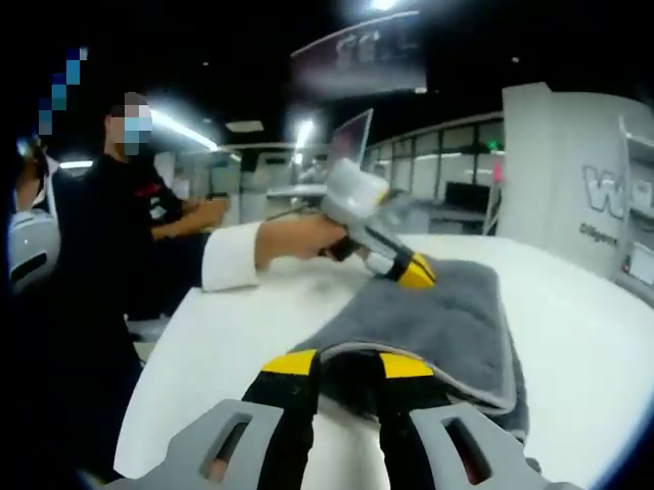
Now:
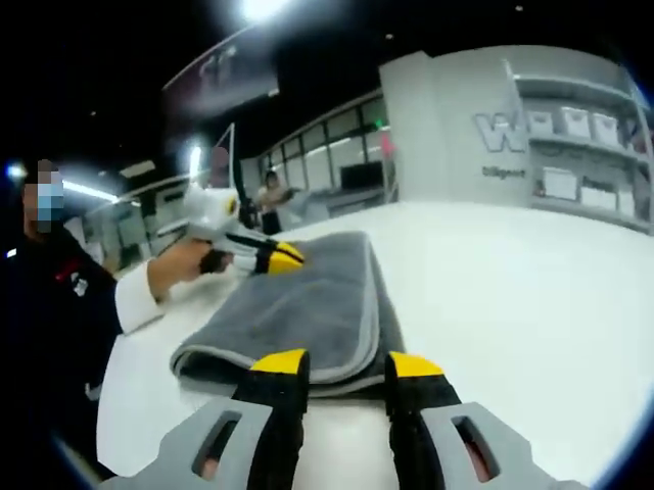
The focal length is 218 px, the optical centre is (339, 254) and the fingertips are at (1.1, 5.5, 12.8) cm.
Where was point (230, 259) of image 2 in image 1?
[363, 254]
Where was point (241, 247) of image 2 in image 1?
[380, 245]
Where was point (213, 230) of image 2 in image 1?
[355, 216]
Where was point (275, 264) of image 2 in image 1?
[410, 276]
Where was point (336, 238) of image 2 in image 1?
[468, 267]
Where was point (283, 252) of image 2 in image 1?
[418, 265]
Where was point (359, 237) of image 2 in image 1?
[491, 274]
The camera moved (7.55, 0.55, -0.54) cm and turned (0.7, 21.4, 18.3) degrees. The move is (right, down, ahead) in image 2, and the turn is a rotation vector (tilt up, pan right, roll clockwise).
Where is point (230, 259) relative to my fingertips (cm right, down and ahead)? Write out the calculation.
Same point in image 1: (363, 254)
Lens distortion: too large to triangulate
Depth by eye ≈ 29.0 cm
Right of the camera ≈ -16.0 cm
Down from the camera ≈ 0.8 cm
Offset = (right, down, depth) - fingertips = (-16.0, 0.8, 29.0) - (1.1, 5.5, 12.8) = (-17.1, -4.7, 16.2) cm
Would the fingertips close on that exact spot? no
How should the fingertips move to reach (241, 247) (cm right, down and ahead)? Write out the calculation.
Same point in image 1: (380, 245)
Lens distortion: too large to triangulate
Depth by eye ≈ 27.6 cm
Right of the camera ≈ -13.4 cm
Down from the camera ≈ -0.9 cm
Offset = (right, down, depth) - fingertips = (-13.4, -0.9, 27.6) - (1.1, 5.5, 12.8) = (-14.5, -6.4, 14.8) cm
Would the fingertips close on that exact spot? no
